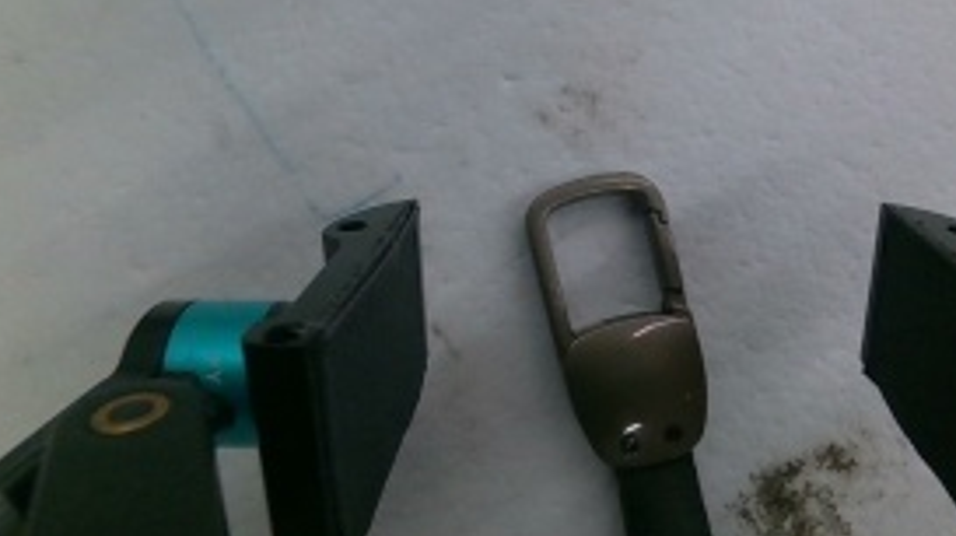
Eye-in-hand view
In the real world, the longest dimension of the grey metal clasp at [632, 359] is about 0.043 m.
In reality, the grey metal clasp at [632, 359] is 0.020 m wide.
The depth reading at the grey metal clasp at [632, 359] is 0.112 m.
